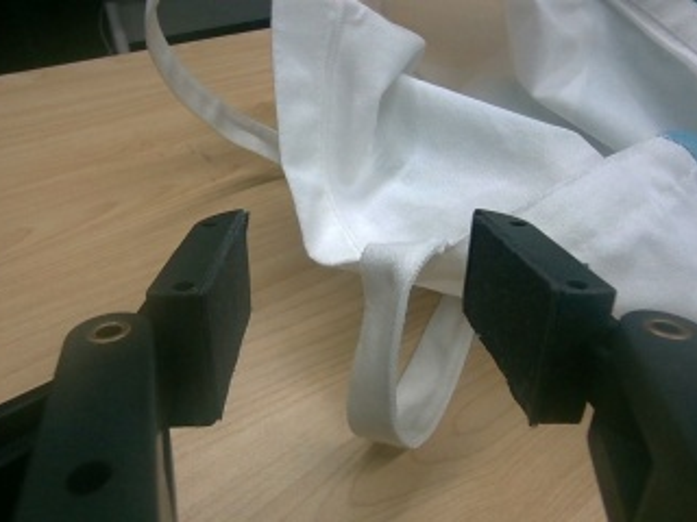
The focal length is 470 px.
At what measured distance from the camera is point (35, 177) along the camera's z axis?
0.305m

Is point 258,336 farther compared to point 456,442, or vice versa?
point 258,336

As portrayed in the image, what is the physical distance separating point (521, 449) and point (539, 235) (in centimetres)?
12.9

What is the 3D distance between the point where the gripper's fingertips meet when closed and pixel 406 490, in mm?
116

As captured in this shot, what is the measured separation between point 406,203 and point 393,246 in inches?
3.01

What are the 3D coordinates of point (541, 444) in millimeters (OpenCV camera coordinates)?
(78, 75, 194)

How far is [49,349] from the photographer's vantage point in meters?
0.210

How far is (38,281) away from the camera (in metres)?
0.239

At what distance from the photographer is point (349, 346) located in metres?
0.223

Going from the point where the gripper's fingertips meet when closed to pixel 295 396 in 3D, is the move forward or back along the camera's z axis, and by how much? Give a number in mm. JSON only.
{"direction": "forward", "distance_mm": 94}

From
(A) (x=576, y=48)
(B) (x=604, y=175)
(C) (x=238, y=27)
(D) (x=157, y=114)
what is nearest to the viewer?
(B) (x=604, y=175)

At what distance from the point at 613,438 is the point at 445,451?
0.125 meters

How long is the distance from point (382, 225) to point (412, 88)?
0.074 meters

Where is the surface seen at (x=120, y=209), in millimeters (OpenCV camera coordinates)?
(-141, -32, 286)

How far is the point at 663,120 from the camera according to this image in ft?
0.933

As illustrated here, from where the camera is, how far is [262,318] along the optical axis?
23.2 centimetres

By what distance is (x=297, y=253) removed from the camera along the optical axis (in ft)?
0.875

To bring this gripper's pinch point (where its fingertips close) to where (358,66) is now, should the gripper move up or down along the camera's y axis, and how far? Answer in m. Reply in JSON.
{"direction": "up", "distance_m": 0.086}

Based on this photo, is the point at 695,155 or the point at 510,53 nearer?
the point at 695,155

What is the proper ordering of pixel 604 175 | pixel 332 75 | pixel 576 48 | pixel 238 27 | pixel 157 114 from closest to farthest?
pixel 604 175 < pixel 332 75 < pixel 576 48 < pixel 157 114 < pixel 238 27

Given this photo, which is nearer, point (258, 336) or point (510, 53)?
point (258, 336)

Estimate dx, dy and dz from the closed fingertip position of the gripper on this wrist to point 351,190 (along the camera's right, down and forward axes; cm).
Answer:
(0.1, -3.0, 12.4)

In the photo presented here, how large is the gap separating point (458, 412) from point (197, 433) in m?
0.108

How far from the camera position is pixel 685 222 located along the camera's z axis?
0.604 ft

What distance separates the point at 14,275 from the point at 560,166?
0.275m

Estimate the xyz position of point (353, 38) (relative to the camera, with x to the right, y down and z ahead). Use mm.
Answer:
(2, -103, 217)

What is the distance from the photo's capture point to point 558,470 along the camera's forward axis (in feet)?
0.612
